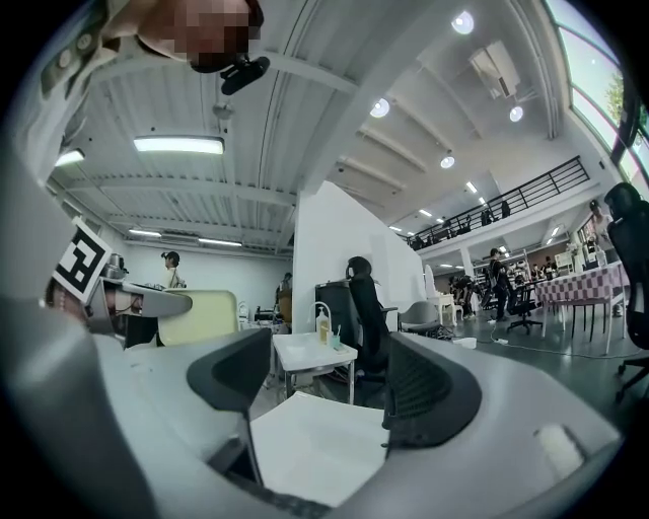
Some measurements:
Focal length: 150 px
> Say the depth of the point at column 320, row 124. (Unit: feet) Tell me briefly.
Approximately 4 feet.
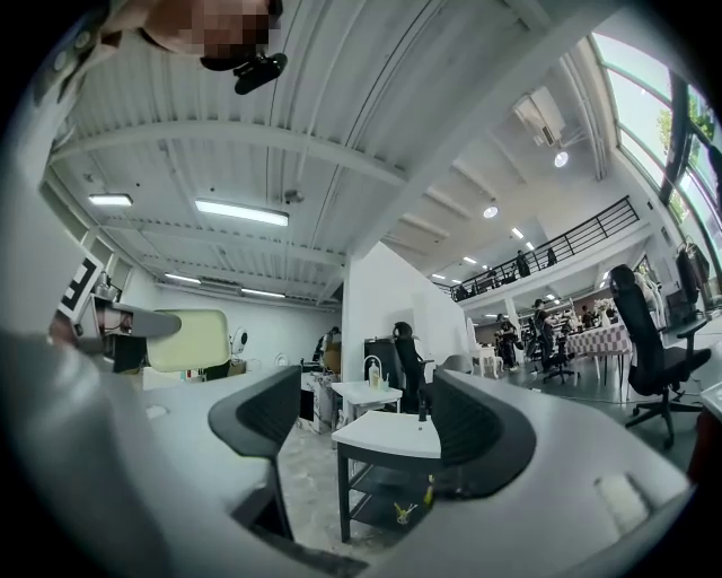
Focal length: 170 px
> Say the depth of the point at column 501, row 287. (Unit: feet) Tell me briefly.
Approximately 17 feet.
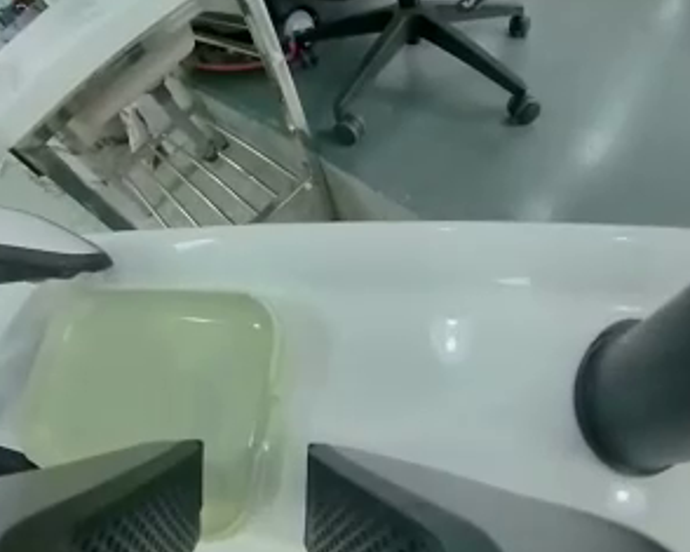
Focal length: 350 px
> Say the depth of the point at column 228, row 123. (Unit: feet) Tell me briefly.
Approximately 3 feet.
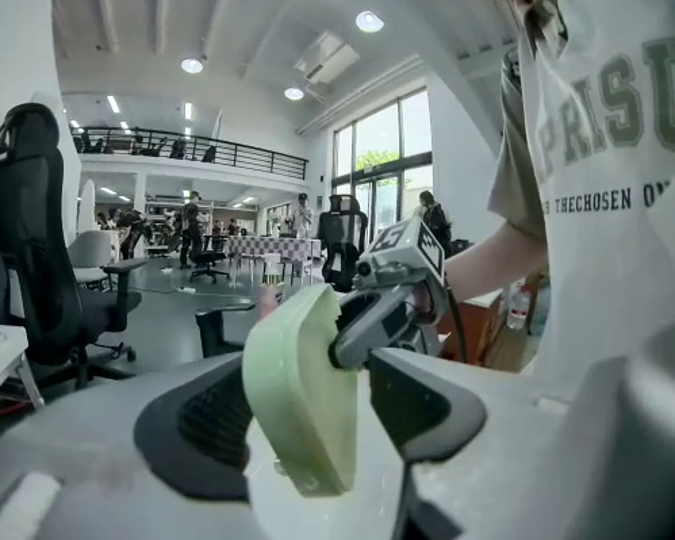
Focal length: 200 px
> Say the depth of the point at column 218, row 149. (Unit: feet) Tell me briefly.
Approximately 16 feet.
